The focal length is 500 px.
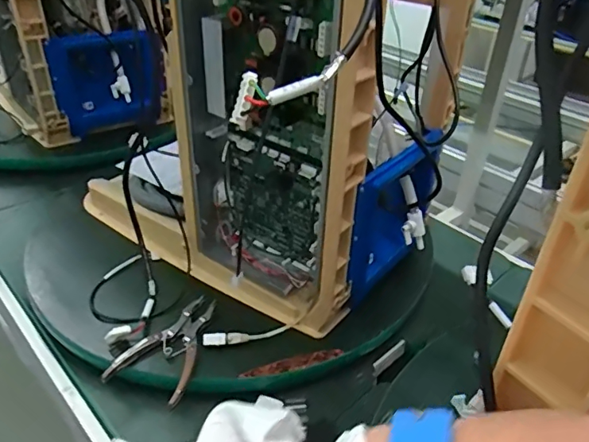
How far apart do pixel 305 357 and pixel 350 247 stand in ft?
0.550

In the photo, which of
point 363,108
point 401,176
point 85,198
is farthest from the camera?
point 85,198

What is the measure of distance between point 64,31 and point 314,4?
2.616 ft

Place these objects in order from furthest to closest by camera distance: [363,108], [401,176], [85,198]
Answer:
[85,198]
[401,176]
[363,108]

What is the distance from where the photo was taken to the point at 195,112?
27.40 inches

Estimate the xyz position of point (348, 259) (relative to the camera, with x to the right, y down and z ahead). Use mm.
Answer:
(73, 52, 664)

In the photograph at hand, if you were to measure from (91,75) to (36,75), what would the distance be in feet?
0.352

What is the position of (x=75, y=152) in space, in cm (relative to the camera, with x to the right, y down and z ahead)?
(-49.9, -15.7, 116.6)

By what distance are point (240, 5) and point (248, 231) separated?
1.086ft

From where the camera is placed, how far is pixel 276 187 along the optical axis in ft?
2.313

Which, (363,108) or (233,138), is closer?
(363,108)

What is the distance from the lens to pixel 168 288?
0.806 meters

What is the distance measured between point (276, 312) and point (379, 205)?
22.1 cm

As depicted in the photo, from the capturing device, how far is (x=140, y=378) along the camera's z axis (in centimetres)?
67.4

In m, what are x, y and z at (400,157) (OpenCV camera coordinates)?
(0.145, -0.088, 0.676)

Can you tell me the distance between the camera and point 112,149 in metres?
1.168

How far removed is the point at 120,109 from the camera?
46.80 inches

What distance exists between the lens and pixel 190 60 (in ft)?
2.126

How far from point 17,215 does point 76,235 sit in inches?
6.93

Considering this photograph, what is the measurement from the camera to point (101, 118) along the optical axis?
3.888 feet

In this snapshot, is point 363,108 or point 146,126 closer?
point 363,108

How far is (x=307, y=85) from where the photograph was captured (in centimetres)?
40.1
